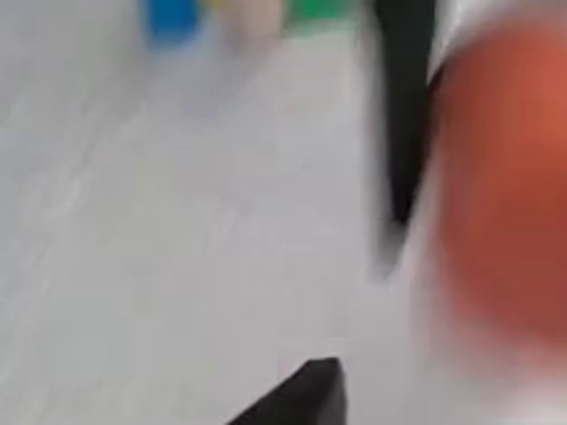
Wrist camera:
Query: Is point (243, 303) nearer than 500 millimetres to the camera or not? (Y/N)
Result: Y
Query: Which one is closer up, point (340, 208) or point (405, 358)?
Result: point (405, 358)
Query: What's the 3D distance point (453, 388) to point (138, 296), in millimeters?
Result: 134 millimetres
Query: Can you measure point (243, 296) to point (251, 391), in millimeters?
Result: 45 millimetres
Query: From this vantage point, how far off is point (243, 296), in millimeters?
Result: 340 millimetres
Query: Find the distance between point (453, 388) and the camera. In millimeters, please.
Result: 303 millimetres
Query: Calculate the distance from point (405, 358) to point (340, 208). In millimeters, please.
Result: 83 millimetres
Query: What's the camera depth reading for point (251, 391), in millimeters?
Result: 310 millimetres
